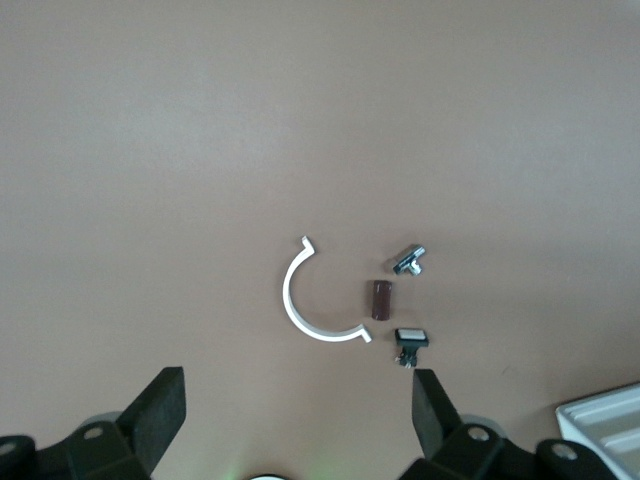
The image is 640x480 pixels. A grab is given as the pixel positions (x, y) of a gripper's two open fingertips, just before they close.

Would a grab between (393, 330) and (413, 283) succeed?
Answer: No

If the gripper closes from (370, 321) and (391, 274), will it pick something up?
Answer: Yes

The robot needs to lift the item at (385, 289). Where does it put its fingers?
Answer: [[366, 298], [394, 298]]

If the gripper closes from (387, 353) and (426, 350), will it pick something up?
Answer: Yes

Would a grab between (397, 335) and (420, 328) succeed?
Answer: No

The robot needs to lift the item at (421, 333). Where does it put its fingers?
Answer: [[393, 347], [431, 341]]

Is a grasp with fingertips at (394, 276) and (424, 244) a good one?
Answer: Yes

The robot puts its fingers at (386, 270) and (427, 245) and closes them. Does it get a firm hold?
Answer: Yes

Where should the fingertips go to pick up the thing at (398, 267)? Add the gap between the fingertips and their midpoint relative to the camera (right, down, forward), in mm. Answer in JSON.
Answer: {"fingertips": [[400, 248], [420, 277]], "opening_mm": 58, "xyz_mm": [140, 30, 623]}

